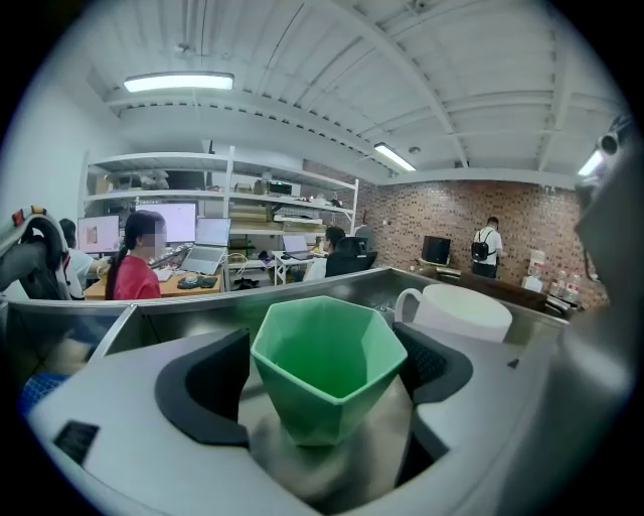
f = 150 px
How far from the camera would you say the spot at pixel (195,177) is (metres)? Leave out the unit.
2.762
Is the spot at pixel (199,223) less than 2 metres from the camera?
yes
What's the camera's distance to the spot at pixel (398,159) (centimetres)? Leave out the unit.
225.9
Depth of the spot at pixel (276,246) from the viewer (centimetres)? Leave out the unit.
240.4
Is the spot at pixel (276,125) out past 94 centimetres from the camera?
yes
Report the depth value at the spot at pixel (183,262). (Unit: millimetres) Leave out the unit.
963
